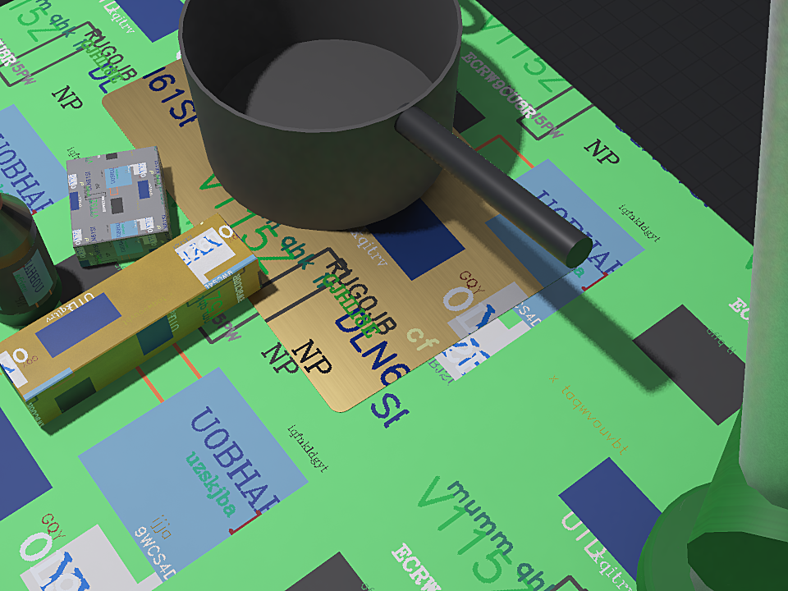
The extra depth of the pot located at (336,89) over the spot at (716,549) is 0.370 m.
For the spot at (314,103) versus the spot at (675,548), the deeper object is the spot at (314,103).
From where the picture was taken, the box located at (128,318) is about 0.789 m away.
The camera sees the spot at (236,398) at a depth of 0.801 m.
